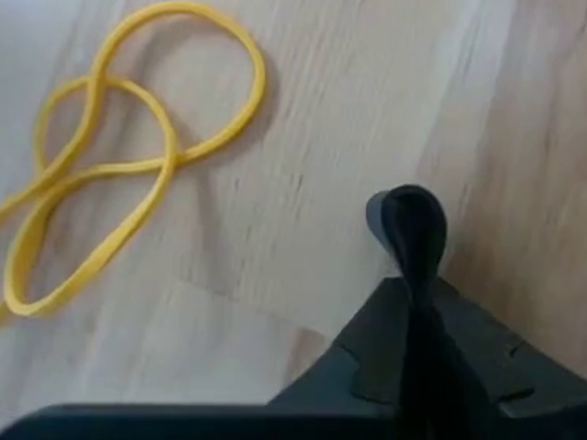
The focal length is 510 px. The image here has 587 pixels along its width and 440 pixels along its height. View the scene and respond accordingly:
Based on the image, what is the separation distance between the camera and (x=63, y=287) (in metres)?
0.116

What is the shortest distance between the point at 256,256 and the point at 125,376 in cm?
4.1

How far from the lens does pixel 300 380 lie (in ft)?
0.210

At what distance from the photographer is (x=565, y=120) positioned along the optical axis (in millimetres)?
104

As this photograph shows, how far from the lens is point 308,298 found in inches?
4.53

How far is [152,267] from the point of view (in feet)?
0.403

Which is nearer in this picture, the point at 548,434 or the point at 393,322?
the point at 548,434

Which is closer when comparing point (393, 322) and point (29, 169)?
point (393, 322)

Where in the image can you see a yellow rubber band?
(100, 149)

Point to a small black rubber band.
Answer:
(406, 223)

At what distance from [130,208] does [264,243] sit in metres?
0.032

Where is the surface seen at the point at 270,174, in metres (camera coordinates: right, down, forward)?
(-0.005, -0.010, 0.118)

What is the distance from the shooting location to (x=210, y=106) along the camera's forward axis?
12.1 centimetres

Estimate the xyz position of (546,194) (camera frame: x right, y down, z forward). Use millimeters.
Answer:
(55, -6, 105)

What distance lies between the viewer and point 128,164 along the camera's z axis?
0.403 feet

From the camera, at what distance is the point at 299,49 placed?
11.7 cm

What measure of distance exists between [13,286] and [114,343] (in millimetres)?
25

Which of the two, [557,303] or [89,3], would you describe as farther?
[89,3]
